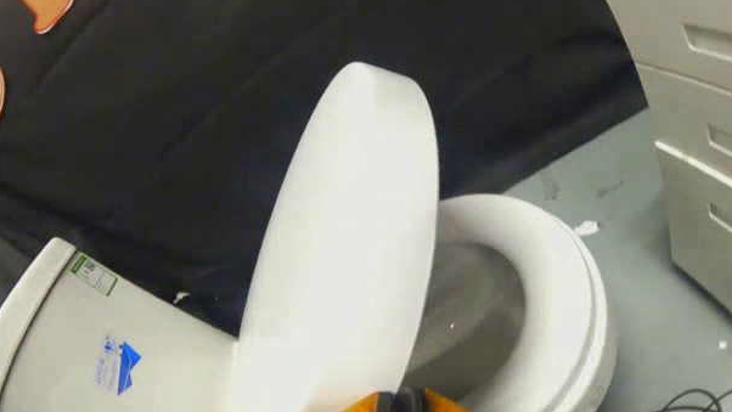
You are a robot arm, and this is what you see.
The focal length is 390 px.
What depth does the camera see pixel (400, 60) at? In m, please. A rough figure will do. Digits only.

0.97

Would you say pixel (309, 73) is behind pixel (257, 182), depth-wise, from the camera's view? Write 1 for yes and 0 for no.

0

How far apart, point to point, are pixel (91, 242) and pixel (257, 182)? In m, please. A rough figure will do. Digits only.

0.67

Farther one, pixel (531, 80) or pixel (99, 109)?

pixel (531, 80)

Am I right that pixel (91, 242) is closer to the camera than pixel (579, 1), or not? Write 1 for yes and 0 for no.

0

